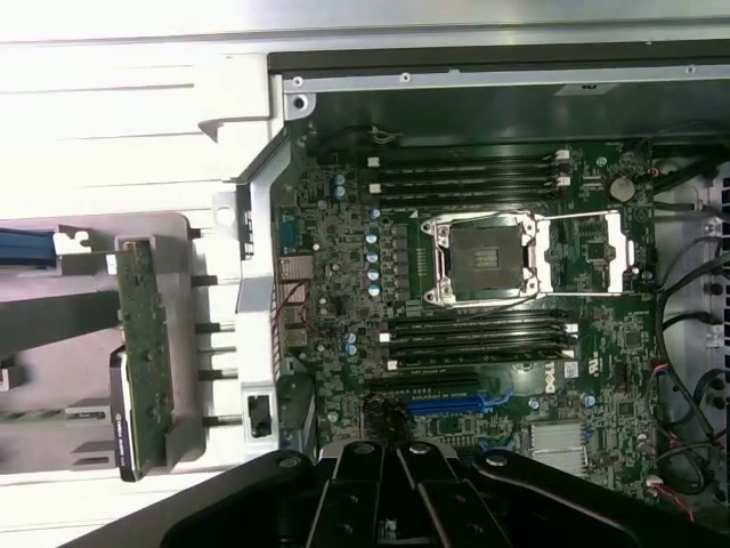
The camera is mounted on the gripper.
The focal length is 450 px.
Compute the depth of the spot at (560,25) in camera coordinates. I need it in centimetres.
37.0 centimetres
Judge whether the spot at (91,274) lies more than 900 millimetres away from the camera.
no
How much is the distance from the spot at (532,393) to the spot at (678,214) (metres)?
0.197 metres
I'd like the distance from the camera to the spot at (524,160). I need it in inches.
13.9 inches
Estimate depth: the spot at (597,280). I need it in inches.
14.3 inches
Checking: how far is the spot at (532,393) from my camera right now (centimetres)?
36.4 centimetres
